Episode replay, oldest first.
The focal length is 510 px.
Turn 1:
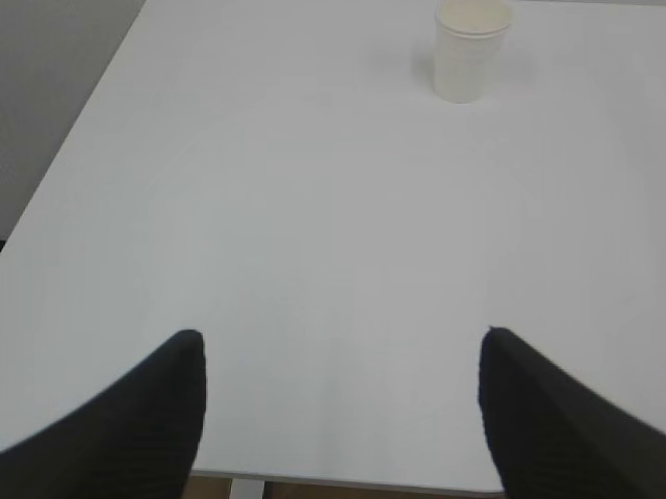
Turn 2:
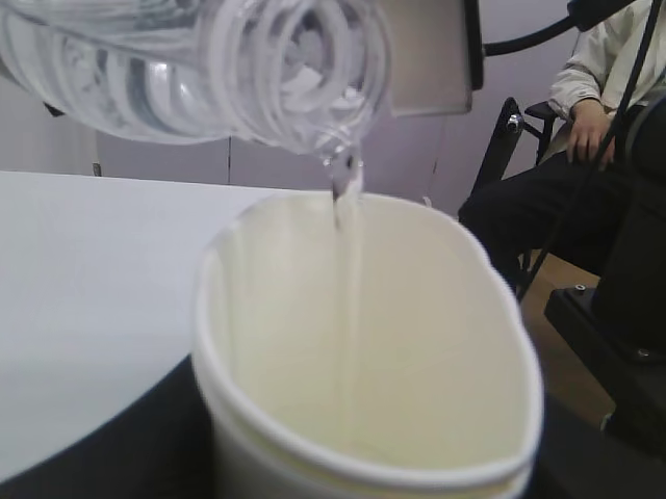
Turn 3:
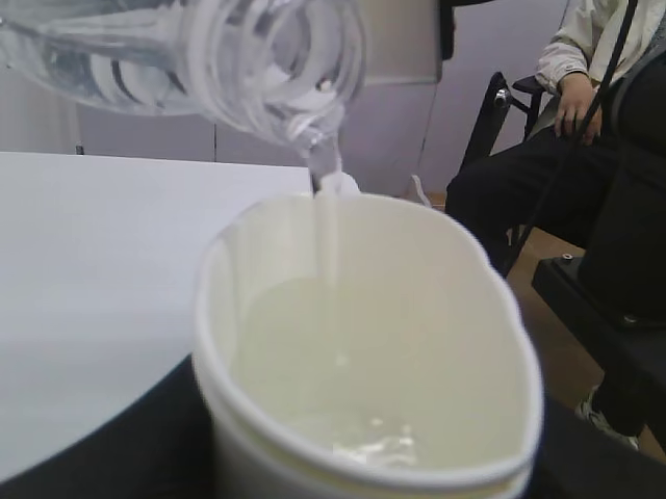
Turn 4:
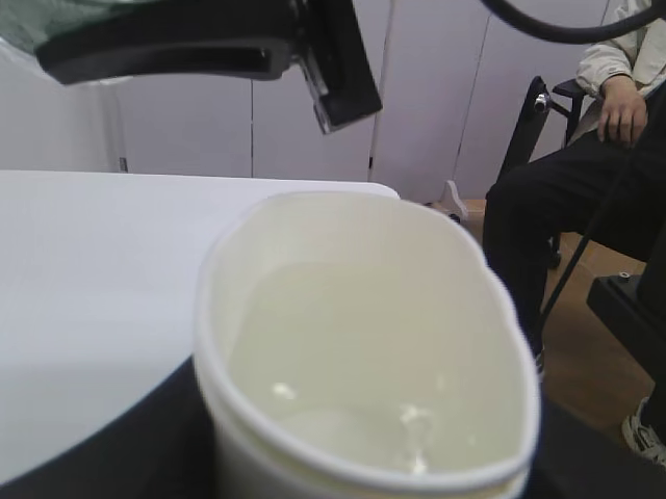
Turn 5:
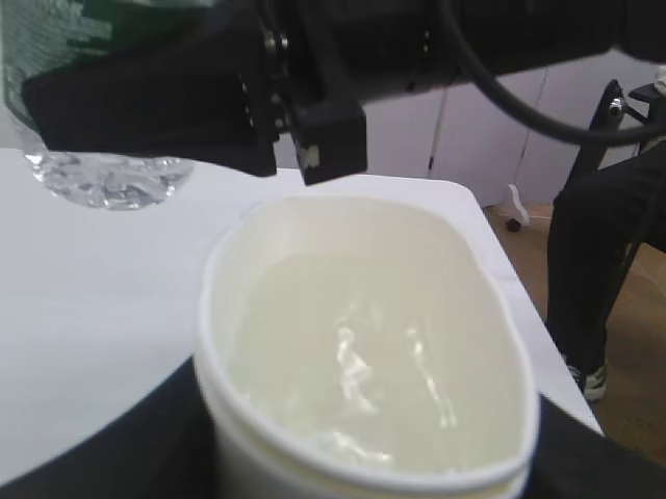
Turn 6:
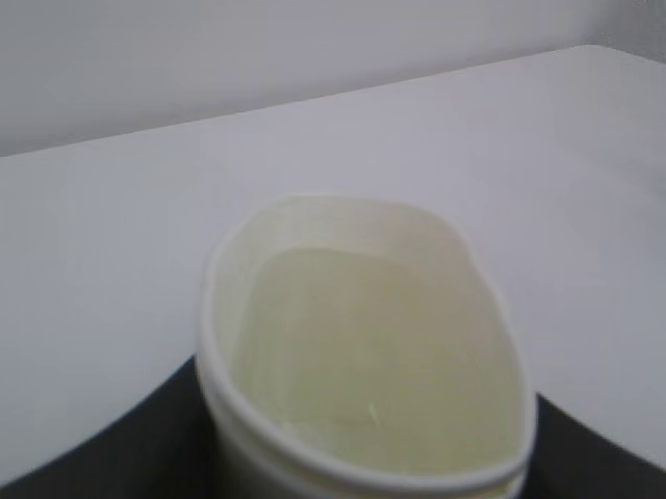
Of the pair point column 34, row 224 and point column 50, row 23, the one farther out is point column 50, row 23.
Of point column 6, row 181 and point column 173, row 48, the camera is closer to point column 6, row 181.
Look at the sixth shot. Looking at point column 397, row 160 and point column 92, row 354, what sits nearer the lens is point column 92, row 354.
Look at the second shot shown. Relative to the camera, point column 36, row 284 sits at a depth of 13.5 inches.
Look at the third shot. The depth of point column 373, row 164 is 71.5 inches.
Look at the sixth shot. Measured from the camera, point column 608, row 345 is 8.7 inches away.
